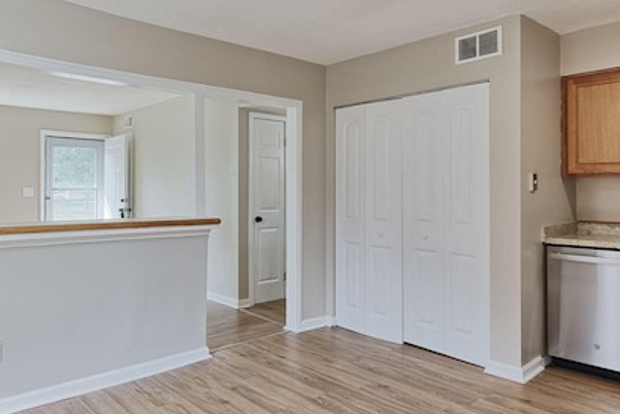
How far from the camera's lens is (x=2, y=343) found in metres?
2.85

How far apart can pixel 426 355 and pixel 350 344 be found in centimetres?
63

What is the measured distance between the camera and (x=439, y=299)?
12.4ft

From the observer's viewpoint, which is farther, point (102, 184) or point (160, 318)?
point (102, 184)

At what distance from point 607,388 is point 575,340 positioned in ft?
1.14

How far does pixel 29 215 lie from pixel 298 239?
14.4ft

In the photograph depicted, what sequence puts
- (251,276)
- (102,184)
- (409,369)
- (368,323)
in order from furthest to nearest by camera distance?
(102,184) > (251,276) > (368,323) > (409,369)

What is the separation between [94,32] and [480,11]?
2.55 m

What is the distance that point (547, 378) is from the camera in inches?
130

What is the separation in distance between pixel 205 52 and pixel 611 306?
3395mm

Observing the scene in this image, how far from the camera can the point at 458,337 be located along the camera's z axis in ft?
12.0

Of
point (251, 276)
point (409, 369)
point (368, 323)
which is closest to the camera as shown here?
point (409, 369)

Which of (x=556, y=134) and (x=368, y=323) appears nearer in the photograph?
(x=556, y=134)

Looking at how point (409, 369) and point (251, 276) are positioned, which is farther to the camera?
point (251, 276)

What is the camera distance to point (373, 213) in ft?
13.9

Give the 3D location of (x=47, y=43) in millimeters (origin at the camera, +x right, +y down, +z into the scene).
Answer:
(-1608, -1006, 2909)

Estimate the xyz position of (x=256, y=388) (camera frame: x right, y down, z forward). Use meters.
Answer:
(-0.35, 1.18, 3.19)

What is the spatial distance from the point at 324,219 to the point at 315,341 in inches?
44.0

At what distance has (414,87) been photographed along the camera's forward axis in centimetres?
382

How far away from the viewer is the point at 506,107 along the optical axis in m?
3.25

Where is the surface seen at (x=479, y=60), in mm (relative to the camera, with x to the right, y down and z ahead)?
(1220, -1058, 3384)

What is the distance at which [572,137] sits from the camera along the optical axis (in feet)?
11.8

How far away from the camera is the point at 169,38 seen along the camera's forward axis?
136 inches
